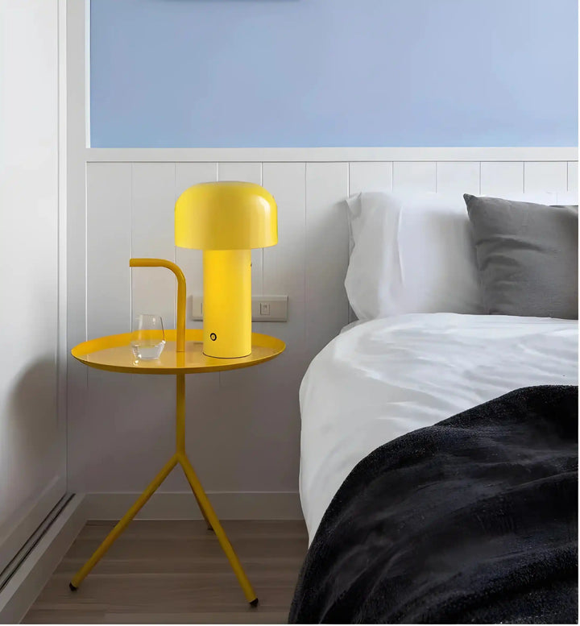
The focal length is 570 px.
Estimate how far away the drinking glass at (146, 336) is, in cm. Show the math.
Opposite edges: (148, 314), (148, 360)
Real span: about 11.9 cm
Span in the image = 360 - 314 = 46 px
Distance = focal length * real span / span in the image = 570 * 11.9 / 46 = 147.5 cm
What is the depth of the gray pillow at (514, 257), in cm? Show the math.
Opposite edges: (520, 201), (521, 316)
Real span: about 29.3 cm
Span in the image = sqrt((521 - 520)^2 + (316 - 201)^2) = 115 px
Distance = focal length * real span / span in the image = 570 * 29.3 / 115 = 145.2 cm
